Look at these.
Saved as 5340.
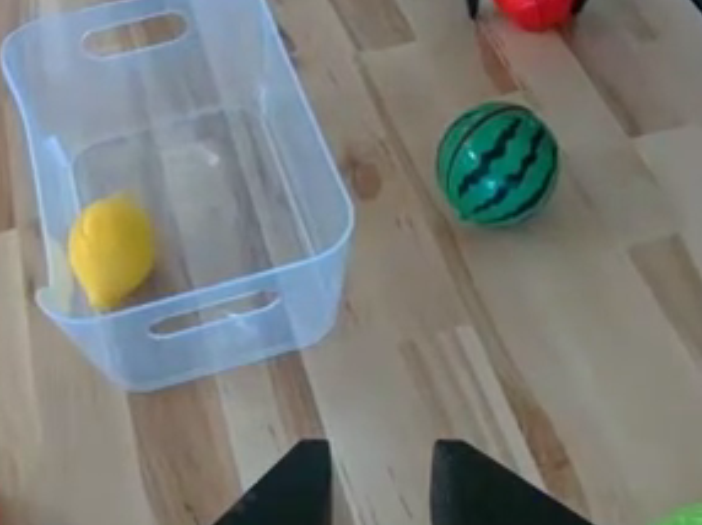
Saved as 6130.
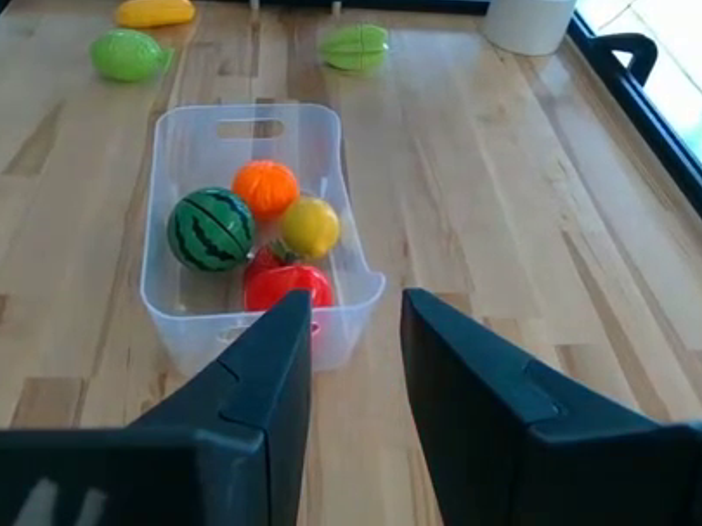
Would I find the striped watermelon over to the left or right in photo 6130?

left

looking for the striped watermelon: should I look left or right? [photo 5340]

right

